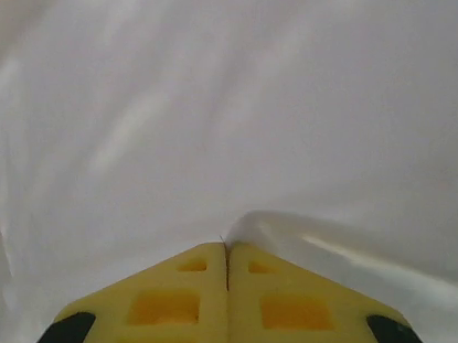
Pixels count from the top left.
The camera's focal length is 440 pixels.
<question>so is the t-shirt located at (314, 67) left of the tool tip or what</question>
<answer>no</answer>
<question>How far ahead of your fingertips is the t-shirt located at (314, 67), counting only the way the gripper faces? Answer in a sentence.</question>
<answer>The along-axis distance from the fingertips to the t-shirt located at (314, 67) works out to 152 millimetres.</answer>
